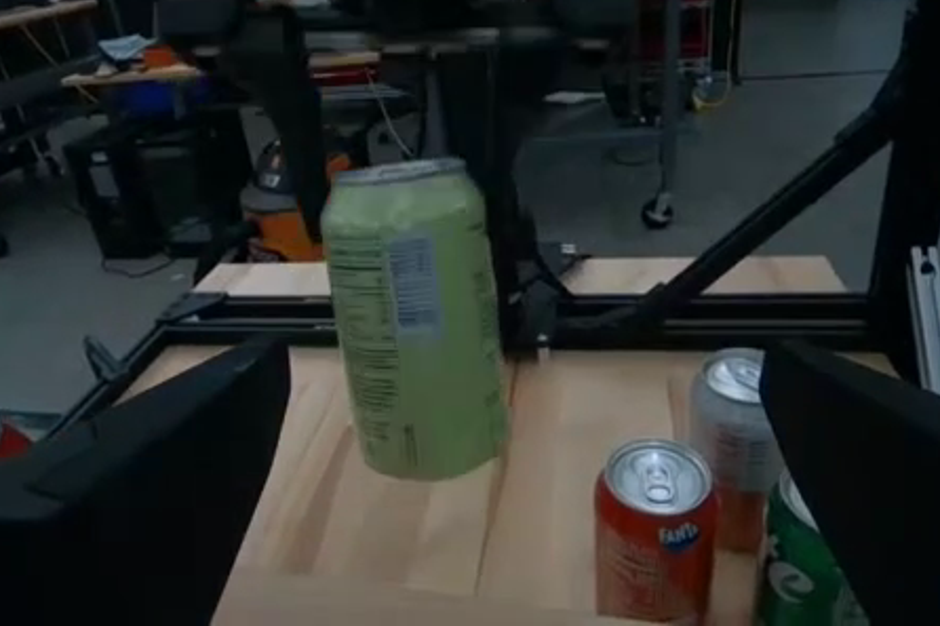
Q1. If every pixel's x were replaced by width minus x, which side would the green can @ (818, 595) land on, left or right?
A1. left

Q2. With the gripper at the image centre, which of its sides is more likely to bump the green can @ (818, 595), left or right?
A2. right

